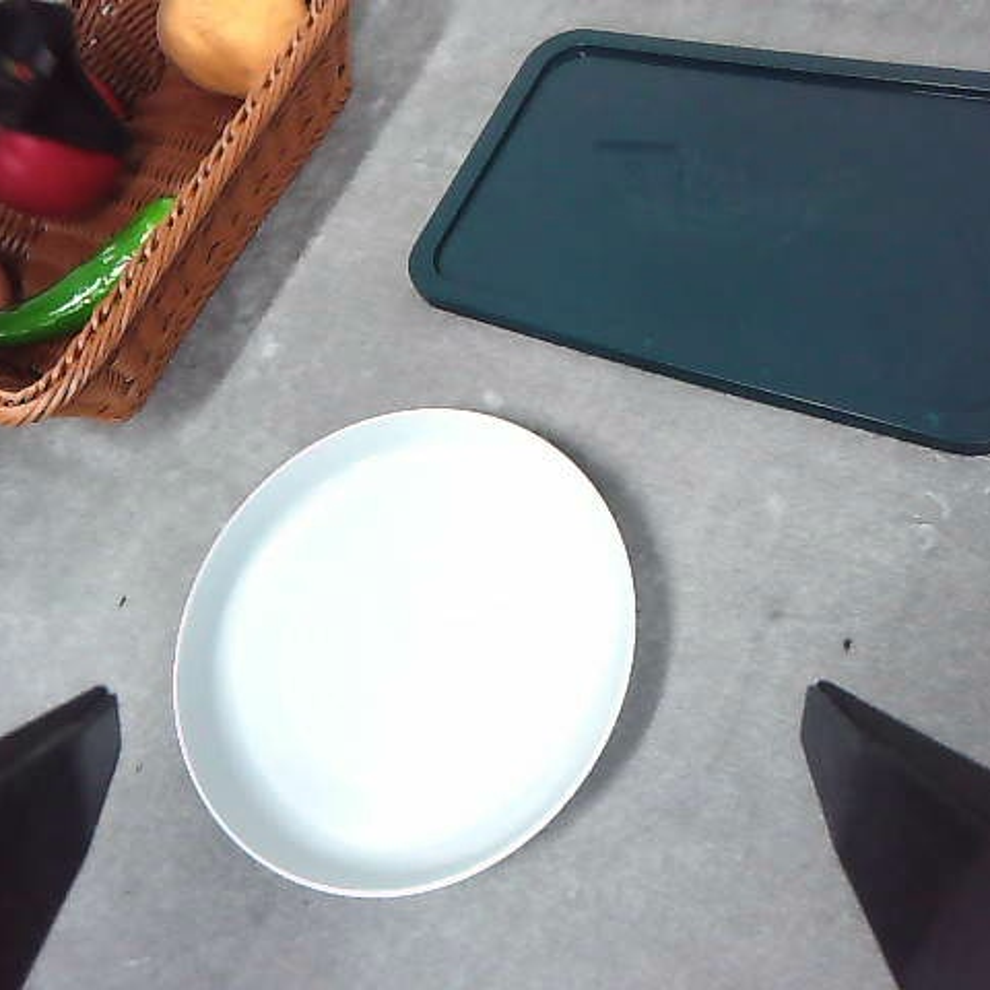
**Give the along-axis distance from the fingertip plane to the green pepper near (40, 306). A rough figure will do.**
Approximately 35 cm

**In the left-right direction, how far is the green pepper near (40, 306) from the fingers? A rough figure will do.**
20 cm to the left

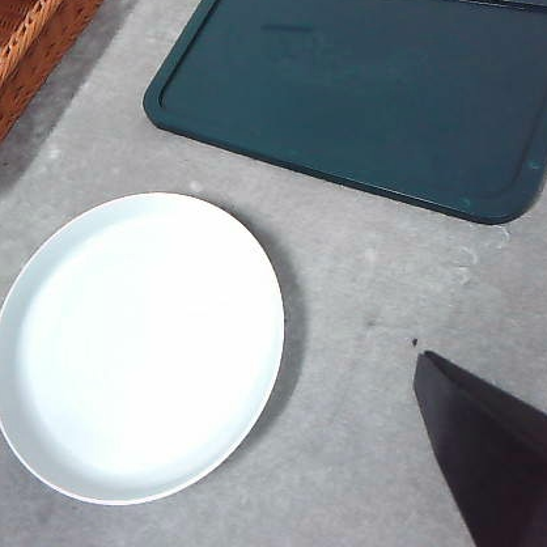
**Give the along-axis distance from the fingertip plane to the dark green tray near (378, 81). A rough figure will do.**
Approximately 29 cm

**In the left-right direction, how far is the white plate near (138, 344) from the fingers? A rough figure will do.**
4 cm to the left

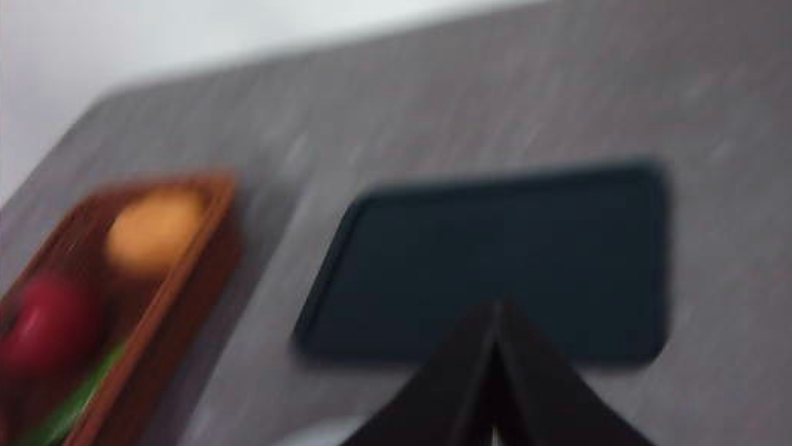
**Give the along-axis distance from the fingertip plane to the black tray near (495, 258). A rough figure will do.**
Approximately 32 cm

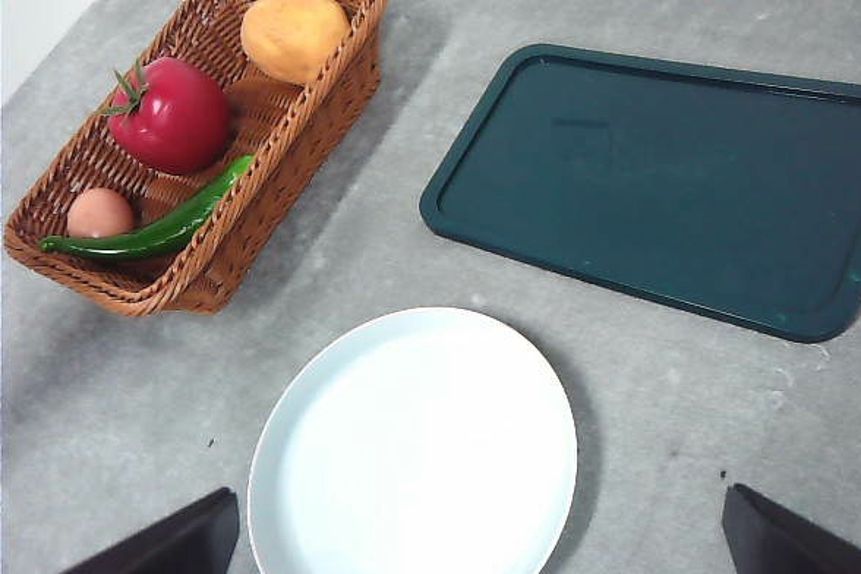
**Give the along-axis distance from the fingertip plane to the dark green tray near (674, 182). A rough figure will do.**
Approximately 30 cm

